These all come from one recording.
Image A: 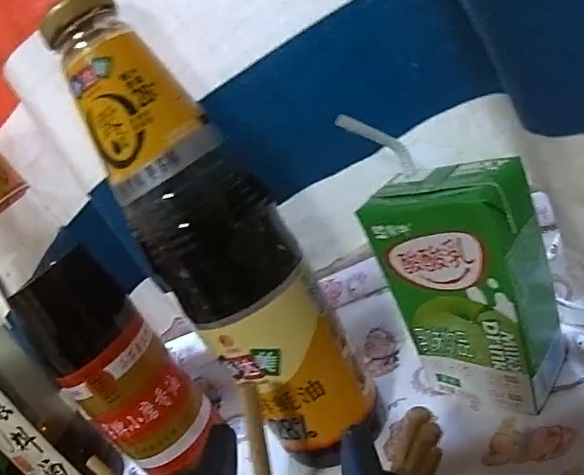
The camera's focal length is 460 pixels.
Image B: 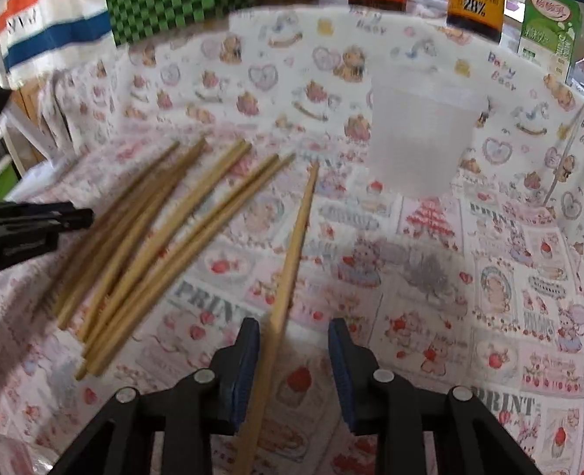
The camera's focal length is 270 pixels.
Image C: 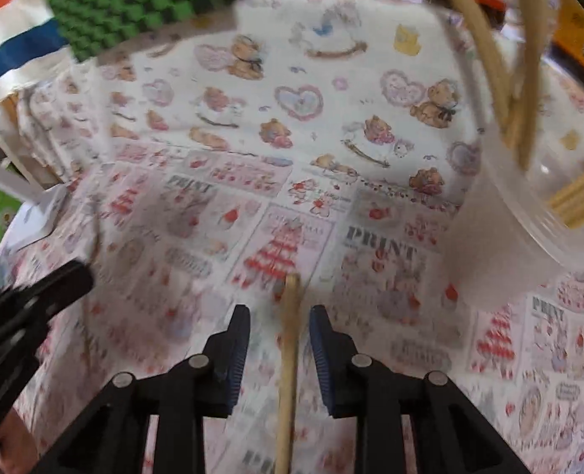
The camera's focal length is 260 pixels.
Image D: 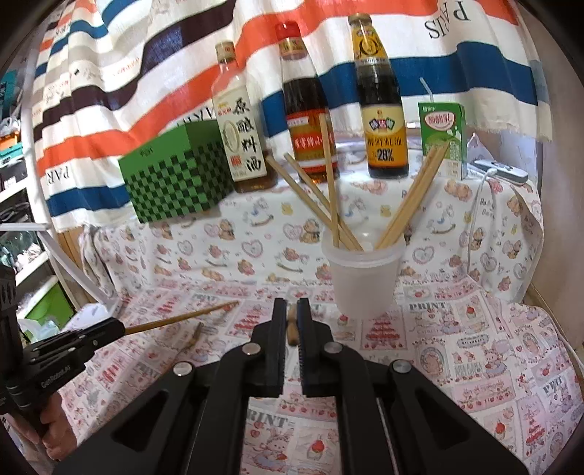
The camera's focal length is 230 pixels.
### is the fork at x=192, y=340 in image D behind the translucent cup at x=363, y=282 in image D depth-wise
Yes.

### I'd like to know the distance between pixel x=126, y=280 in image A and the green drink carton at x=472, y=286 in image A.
18.1 centimeters.

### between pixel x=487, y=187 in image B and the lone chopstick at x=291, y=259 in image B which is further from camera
Pixel x=487, y=187 in image B.

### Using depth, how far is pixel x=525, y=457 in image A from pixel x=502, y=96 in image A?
16.2 centimeters.

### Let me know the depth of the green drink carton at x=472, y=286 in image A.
16.9 centimeters.

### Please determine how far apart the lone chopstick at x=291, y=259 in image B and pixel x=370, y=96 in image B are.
18.9 centimeters.

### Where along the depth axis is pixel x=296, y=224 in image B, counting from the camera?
18.0 centimeters.

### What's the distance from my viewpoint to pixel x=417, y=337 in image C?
13.0 centimeters.

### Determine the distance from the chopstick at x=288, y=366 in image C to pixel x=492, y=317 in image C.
13.9 centimeters.

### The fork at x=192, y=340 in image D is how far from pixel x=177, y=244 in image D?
18.2 centimeters.

